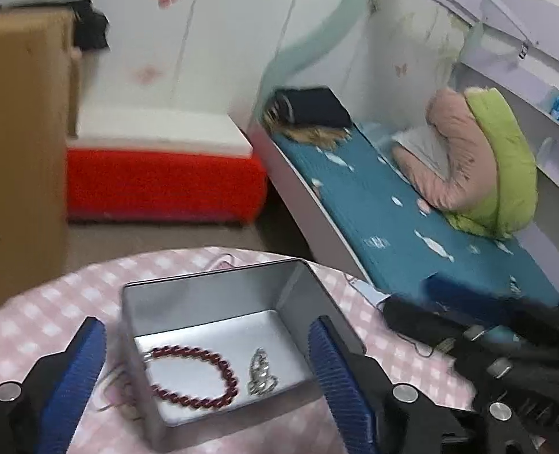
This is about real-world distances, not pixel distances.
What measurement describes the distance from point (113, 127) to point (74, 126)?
0.165 metres

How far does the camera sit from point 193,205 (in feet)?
4.401

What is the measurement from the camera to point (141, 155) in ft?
3.673

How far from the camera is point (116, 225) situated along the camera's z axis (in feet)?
4.268

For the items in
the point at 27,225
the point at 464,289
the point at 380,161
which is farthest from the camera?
the point at 380,161

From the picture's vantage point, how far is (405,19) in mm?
1509

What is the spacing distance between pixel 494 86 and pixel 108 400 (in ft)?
6.960

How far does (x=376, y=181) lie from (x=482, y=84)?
1.020 metres

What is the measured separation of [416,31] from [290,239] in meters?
1.278

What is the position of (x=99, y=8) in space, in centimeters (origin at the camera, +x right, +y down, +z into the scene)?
(-62.2, -82.6, 101.4)

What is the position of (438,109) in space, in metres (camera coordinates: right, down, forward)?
(0.748, -0.524, 1.458)

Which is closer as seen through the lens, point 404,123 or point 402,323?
point 402,323

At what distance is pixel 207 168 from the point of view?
1252 millimetres

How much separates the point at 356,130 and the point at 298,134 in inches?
21.97

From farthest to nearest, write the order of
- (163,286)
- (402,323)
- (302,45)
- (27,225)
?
(302,45) → (27,225) → (163,286) → (402,323)

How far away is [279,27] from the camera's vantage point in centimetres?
135.3

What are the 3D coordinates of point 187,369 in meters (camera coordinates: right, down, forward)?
(-0.064, 0.105, 0.241)

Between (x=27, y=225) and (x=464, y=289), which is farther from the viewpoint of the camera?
(x=27, y=225)

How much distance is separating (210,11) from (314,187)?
0.800m

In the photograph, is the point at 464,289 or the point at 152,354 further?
the point at 152,354

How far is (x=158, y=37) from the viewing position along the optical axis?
1.195 metres

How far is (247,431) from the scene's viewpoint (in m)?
0.222

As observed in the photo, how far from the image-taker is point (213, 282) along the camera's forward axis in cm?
24.3
